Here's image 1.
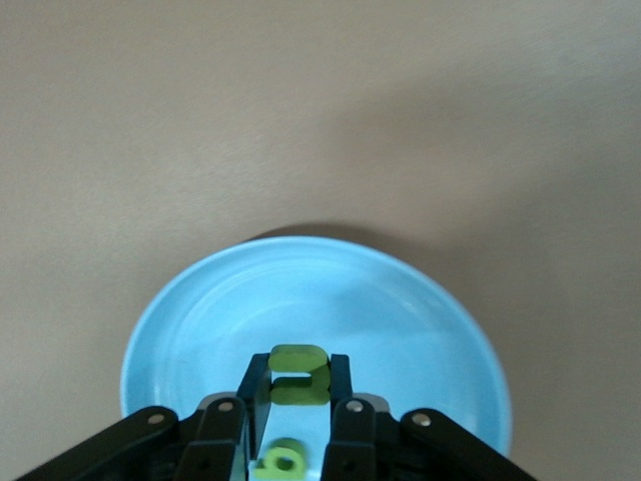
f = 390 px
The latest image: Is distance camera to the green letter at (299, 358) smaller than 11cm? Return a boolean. false
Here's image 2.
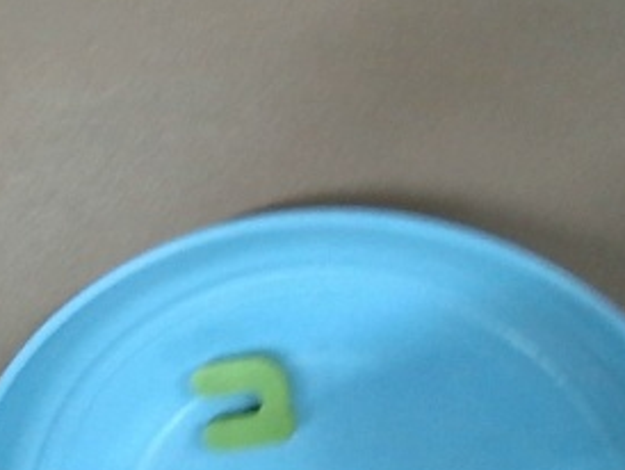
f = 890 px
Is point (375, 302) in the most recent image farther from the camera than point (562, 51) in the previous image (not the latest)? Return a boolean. true
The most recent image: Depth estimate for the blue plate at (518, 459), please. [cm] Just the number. 23
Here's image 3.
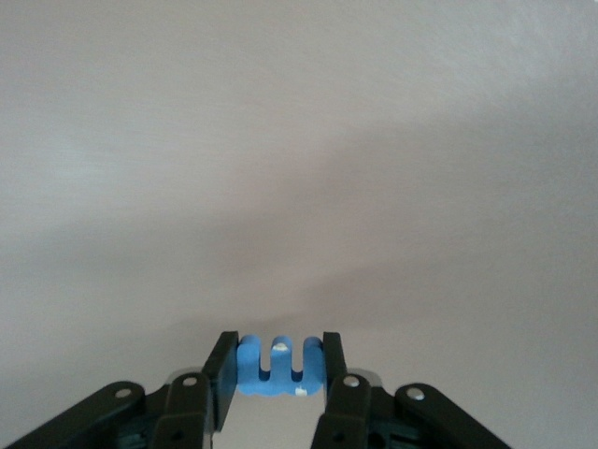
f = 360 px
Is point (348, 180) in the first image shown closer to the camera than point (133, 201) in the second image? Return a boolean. true
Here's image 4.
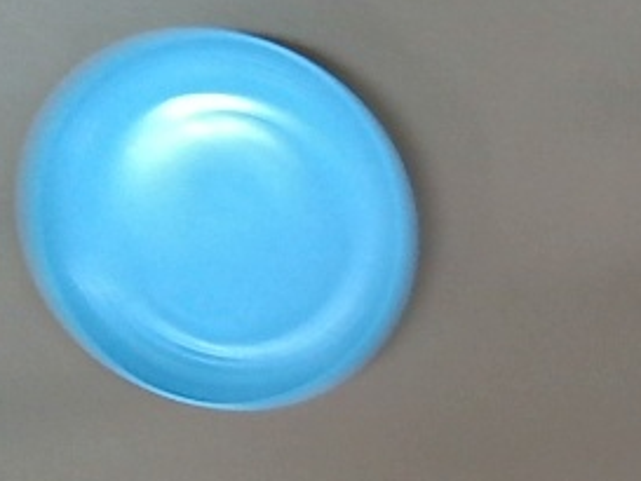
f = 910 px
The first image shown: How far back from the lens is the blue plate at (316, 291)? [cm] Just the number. 20
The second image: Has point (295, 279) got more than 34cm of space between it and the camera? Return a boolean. false
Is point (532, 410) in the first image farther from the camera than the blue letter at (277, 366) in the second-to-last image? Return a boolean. true
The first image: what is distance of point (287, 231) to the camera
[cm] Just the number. 21
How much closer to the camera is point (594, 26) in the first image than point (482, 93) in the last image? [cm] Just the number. 31
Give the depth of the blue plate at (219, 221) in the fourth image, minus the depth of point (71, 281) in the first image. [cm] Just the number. 29
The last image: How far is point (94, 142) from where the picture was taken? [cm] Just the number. 51
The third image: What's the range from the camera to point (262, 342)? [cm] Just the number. 21
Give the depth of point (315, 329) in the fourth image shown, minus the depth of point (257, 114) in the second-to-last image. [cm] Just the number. 34
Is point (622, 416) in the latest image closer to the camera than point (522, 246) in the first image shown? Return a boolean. false
